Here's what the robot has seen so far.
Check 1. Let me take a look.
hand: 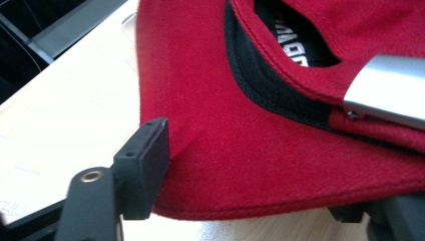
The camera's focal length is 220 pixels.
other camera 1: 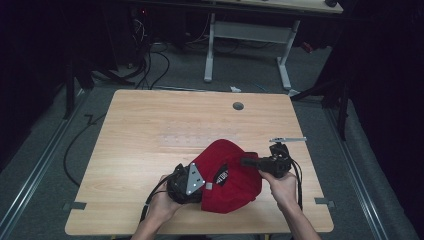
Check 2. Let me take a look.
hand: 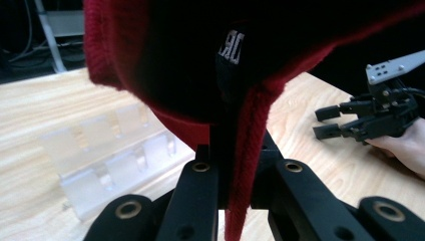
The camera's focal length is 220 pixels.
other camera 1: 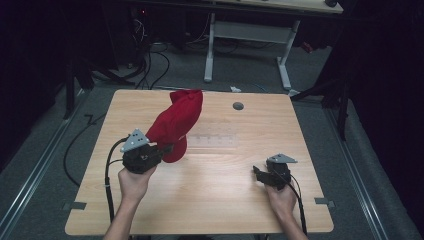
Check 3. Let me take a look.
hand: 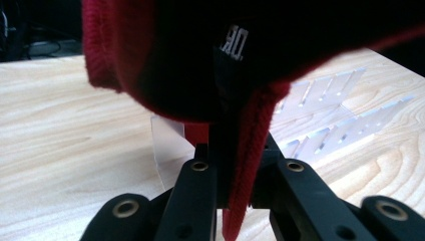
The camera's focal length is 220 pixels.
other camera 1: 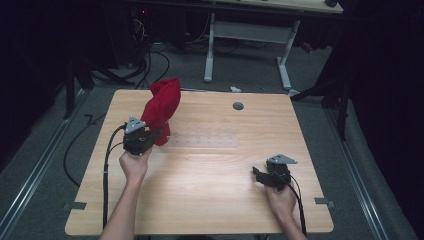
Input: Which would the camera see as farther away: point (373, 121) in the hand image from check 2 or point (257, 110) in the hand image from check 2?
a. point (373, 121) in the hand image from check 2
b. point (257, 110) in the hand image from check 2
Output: a
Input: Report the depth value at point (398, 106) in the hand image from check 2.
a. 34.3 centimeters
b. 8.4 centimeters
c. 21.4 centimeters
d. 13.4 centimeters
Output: a
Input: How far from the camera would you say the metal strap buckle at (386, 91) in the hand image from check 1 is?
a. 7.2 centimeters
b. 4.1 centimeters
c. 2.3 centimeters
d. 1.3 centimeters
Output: a
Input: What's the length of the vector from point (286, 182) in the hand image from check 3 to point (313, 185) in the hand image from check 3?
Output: 0.8 centimeters.
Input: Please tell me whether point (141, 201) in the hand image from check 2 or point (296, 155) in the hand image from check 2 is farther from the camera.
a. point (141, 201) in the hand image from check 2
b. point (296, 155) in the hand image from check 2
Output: b
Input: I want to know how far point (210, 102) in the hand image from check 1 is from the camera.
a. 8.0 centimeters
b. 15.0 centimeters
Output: b
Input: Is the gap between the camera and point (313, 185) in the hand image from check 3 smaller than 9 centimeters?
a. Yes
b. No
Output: a
